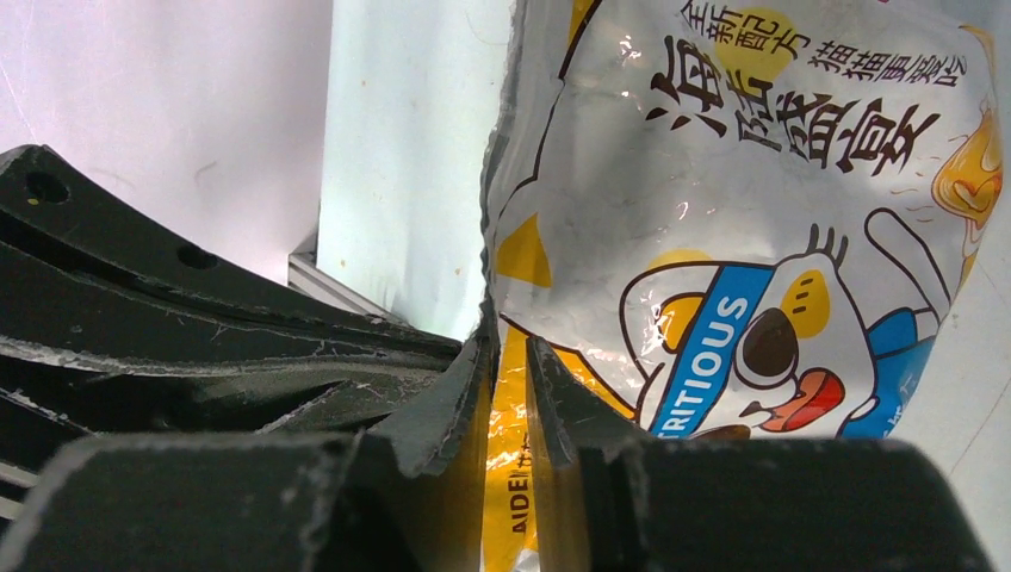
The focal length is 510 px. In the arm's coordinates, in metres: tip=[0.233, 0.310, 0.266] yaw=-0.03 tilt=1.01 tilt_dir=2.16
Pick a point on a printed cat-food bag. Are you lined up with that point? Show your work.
Printed cat-food bag: pixel (745, 161)
Going straight down, the gripper lands at: (511, 346)
Offset right in the image ~ 0.049 m
Offset up in the image ~ 0.054 m
Image right, in the arm's axes = (cos(yaw), sin(yaw)) = (cos(-0.03), sin(-0.03)) = (1.000, -0.030)
Image up, in the arm's axes = (-sin(yaw), cos(yaw)) = (0.030, 1.000)
Move = offset right * image right + offset up * image up = 0.049 * (1.000, -0.030) + 0.054 * (0.030, 1.000) = (0.051, 0.053) m
New position = tip + move = (0.233, 0.310) + (0.051, 0.053) = (0.284, 0.363) m
Distance to move = sqrt(0.051**2 + 0.053**2) = 0.074 m
Lined up (within 0.02 m)? 0.074 >= 0.02, so no
